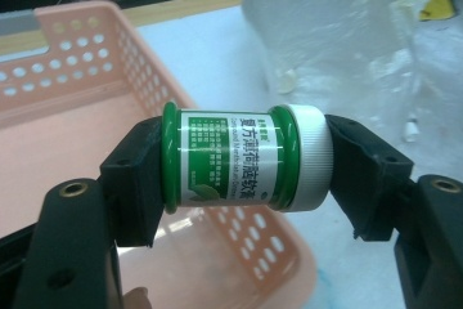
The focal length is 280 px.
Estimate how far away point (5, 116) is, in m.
0.264
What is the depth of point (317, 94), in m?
0.324
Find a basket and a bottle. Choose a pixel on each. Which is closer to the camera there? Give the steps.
Basket: at (52, 104), depth: about 27.8 cm
Bottle: at (243, 159), depth: about 8.2 cm
Compare the depths: 8.2 < 27.8
Closer to the camera: bottle
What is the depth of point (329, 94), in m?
0.326
